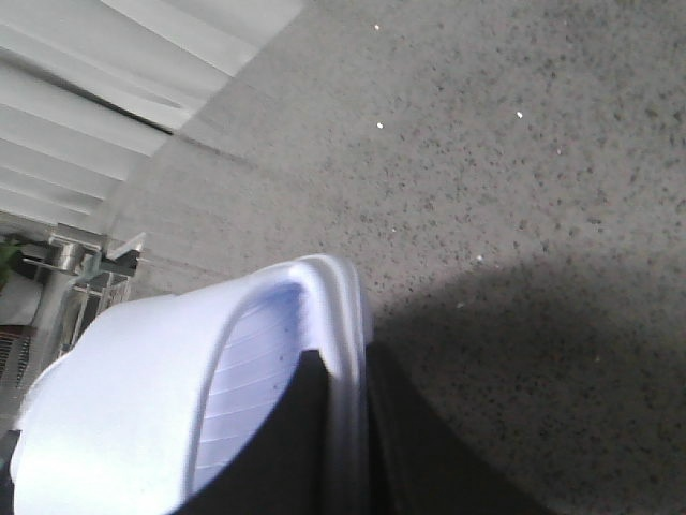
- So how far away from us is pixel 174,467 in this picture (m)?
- about 0.127 meters
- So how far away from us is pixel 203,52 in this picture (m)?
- about 0.673 meters
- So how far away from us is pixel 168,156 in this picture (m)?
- about 0.878 meters
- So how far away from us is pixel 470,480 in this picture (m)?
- about 0.067 meters
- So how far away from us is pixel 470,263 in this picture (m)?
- about 0.273 meters
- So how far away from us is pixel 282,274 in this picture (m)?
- about 0.143 meters
